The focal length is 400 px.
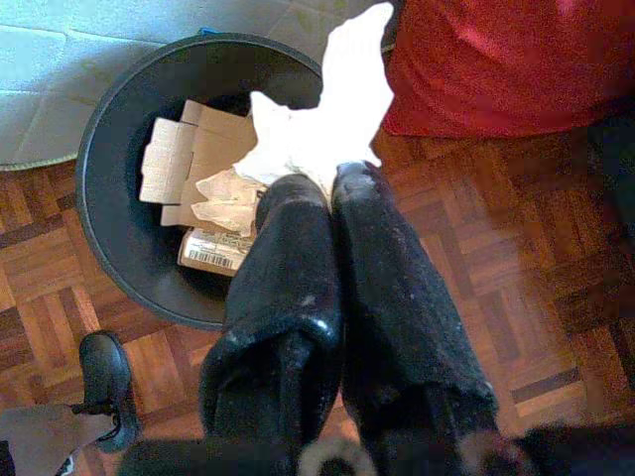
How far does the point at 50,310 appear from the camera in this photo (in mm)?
669

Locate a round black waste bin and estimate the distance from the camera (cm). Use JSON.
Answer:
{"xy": [118, 149], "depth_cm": 42.6}

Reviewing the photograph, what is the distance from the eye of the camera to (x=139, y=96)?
0.41 m

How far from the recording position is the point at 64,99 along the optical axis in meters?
0.48

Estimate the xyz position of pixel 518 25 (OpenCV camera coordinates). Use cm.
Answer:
(18.2, -18.4, 35.0)

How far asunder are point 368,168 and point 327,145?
0.01 metres

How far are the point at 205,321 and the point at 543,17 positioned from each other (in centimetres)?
41.1

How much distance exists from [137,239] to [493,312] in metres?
0.56

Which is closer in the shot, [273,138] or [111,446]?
[273,138]

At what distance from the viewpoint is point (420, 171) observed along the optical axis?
0.67 metres

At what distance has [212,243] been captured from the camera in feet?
1.66

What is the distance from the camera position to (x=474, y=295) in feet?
2.19

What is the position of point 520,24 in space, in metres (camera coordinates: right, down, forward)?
(0.183, -0.184, 0.349)

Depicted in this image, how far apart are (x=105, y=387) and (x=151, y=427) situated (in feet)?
0.33

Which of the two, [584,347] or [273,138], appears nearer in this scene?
[273,138]

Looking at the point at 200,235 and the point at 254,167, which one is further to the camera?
the point at 200,235

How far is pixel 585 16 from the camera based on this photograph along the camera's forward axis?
34.7 centimetres

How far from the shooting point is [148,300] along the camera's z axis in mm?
389
